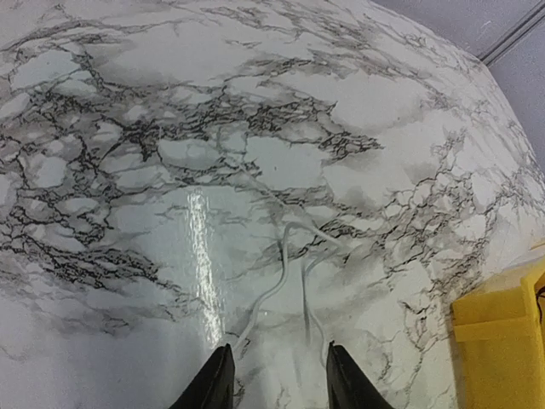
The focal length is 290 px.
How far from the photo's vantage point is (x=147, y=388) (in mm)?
118

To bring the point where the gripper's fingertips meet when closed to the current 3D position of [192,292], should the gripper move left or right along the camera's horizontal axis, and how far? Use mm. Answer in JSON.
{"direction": "left", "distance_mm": 47}

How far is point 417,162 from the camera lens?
253mm

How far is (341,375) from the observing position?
7.1 centimetres

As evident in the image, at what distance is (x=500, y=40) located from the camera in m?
0.508

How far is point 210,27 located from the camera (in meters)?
0.223

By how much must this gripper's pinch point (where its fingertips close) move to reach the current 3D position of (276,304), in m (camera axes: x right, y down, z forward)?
(-0.002, 0.001, 0.066)

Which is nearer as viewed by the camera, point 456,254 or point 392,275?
point 392,275

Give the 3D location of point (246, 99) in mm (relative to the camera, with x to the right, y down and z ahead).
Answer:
(-24, -83, 205)

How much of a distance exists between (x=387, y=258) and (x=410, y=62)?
29.7 cm

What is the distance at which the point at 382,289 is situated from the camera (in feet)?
0.617

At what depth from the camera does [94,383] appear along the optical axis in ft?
0.355

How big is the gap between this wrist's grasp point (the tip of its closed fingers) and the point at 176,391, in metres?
0.073

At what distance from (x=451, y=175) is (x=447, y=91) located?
0.174 meters

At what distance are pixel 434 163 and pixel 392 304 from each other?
0.162m

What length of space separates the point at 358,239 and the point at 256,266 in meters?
0.076

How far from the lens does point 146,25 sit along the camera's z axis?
20.0 centimetres

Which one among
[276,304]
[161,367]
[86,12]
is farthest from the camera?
[86,12]

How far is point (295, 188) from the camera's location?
191 mm

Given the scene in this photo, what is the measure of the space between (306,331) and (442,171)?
0.219 m

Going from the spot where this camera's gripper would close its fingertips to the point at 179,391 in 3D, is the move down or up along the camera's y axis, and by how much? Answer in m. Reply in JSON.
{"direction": "down", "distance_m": 0.041}

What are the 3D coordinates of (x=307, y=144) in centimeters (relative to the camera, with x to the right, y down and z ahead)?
(2.2, -4.9, 20.9)

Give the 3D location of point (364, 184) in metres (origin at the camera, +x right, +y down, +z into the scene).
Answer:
(0.067, -0.020, 0.216)

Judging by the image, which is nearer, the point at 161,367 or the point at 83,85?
the point at 161,367

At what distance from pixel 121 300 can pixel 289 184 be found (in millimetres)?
126

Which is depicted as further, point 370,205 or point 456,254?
point 456,254

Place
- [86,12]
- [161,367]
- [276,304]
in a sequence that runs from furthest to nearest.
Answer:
1. [86,12]
2. [276,304]
3. [161,367]
